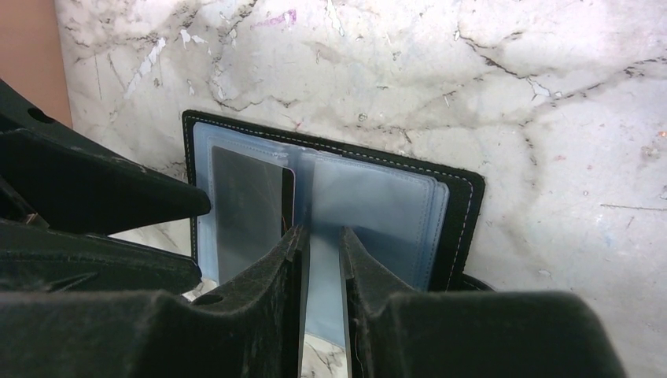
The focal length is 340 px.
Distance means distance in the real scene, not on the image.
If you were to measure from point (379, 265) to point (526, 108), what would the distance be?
0.232 feet

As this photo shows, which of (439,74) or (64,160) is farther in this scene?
(64,160)

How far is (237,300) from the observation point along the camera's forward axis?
7.1 centimetres

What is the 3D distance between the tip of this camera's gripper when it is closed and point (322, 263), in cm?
2.2

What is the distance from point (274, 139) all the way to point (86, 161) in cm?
8.2

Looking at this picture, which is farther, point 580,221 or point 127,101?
point 127,101

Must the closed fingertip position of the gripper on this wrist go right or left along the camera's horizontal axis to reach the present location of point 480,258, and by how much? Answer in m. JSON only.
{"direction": "right", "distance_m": 0.061}

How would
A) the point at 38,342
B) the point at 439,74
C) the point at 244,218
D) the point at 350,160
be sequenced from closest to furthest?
the point at 38,342
the point at 439,74
the point at 350,160
the point at 244,218

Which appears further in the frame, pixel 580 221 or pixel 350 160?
pixel 350 160

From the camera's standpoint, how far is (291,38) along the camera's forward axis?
14.8 centimetres

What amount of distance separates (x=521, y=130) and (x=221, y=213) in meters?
0.152

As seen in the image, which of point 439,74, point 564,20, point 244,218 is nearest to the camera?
point 564,20

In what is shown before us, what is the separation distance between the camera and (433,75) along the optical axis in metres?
0.123

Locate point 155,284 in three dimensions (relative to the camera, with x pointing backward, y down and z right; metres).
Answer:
(-0.133, 0.037, -0.071)

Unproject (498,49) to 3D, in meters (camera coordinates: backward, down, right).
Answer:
(-0.111, -0.046, 0.053)

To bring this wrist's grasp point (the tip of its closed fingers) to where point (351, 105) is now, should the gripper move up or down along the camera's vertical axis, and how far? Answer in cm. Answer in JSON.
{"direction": "up", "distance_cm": 5.5}

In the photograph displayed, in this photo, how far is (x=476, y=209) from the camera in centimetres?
12.4

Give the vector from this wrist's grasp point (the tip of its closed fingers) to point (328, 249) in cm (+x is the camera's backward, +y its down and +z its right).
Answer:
(-1.0, 0.8, 0.2)

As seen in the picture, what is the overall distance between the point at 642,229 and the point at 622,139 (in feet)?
0.094

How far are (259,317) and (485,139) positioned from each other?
0.098m

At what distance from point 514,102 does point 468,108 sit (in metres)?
0.014

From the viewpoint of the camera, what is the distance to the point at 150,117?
0.212 metres

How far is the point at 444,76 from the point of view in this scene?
121mm

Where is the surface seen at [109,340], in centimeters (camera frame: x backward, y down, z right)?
(-3.1, 1.4, -2.1)

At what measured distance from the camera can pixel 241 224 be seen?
186mm

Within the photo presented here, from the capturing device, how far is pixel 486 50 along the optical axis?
0.369 feet

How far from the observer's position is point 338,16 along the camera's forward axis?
13.5cm
